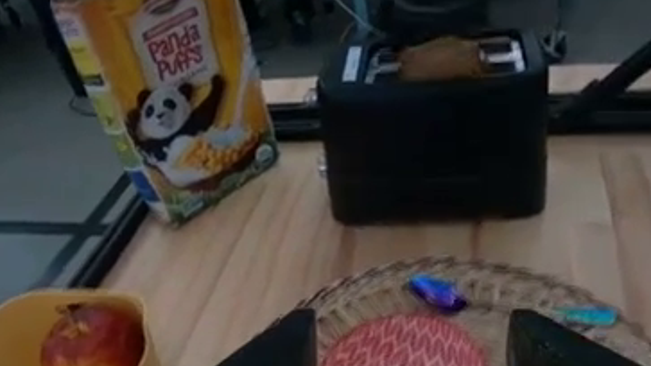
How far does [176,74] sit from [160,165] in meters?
0.10

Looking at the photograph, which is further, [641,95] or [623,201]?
[641,95]

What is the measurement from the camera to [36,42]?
4.14m

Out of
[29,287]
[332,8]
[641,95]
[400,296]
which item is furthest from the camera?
[332,8]

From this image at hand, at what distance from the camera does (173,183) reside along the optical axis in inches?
26.15

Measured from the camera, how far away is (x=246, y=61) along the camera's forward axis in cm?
69.6

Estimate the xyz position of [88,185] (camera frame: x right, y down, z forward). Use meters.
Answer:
(-0.977, 0.017, 2.496)

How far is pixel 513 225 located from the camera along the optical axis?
0.59 meters

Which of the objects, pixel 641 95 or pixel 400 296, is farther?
pixel 641 95

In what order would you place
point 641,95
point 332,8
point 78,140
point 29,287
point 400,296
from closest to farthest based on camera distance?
point 400,296 → point 641,95 → point 29,287 → point 78,140 → point 332,8

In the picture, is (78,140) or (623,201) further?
(78,140)

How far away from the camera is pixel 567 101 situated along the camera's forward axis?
0.70m

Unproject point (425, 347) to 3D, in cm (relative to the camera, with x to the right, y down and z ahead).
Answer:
(7.3, 11.9, 40.7)

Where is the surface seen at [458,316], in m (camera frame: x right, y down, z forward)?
(0.118, 0.118, 0.497)

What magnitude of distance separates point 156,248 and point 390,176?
10.85 inches

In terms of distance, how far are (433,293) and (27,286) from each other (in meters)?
1.88

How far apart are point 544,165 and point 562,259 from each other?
0.10 meters

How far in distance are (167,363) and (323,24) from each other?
310.1cm

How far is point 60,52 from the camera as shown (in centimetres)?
318.3

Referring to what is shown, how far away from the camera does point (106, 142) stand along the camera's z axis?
278.8 cm

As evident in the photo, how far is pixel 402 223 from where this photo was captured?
622mm

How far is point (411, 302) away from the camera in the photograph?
0.52 meters

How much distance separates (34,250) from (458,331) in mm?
2117
